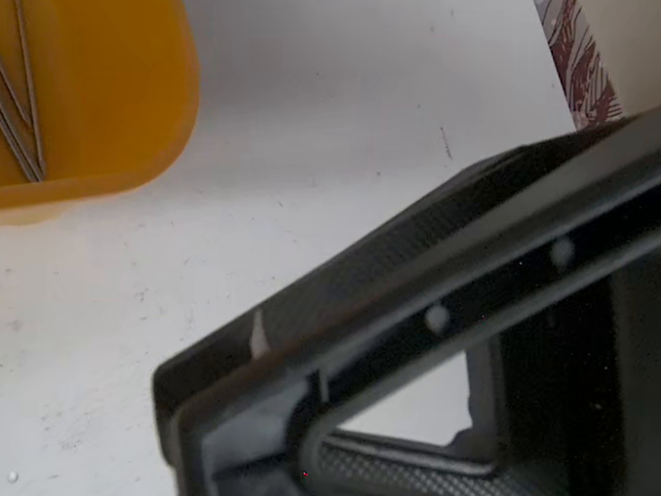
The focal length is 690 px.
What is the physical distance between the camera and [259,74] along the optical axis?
0.365m

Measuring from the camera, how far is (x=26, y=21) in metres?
0.271

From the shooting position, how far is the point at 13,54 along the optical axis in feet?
0.866

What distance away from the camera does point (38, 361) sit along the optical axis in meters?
0.238

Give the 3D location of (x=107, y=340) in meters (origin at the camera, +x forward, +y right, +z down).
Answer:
(0.259, -0.086, 0.034)

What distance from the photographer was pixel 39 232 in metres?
0.253

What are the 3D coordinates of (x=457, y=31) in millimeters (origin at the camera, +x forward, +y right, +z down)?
(532, 92, -148)

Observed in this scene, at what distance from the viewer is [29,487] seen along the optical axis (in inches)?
8.76

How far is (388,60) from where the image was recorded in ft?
1.488

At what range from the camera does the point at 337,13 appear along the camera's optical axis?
428 mm

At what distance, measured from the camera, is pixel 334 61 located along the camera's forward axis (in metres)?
0.413
